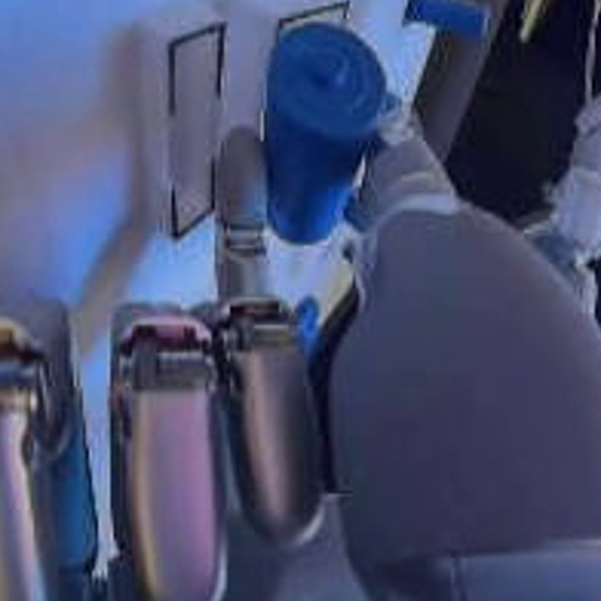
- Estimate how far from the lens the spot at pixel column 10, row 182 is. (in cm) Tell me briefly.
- The z-distance from the camera to the spot at pixel column 10, row 182 is 8.1 centimeters.
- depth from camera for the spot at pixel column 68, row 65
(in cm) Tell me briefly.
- The camera sees the spot at pixel column 68, row 65 at a depth of 8.1 centimeters.
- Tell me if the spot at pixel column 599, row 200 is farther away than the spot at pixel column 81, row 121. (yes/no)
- Yes.
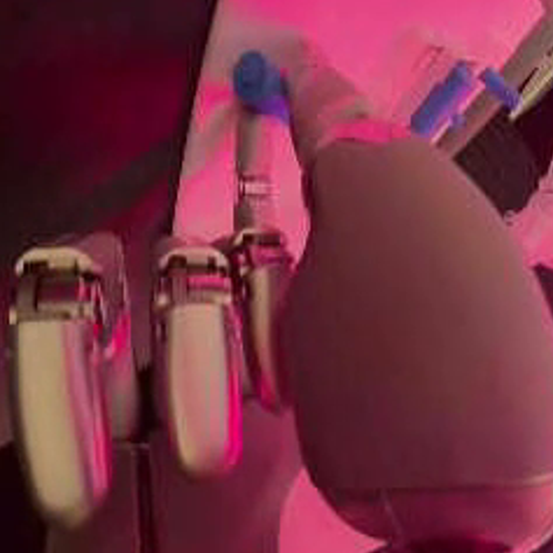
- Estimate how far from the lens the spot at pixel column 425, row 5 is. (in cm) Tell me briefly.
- The z-distance from the camera to the spot at pixel column 425, row 5 is 12.2 centimeters.
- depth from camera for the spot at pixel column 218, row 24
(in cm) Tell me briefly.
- The camera sees the spot at pixel column 218, row 24 at a depth of 8.3 centimeters.
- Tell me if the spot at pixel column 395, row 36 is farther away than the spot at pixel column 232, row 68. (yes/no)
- Yes.
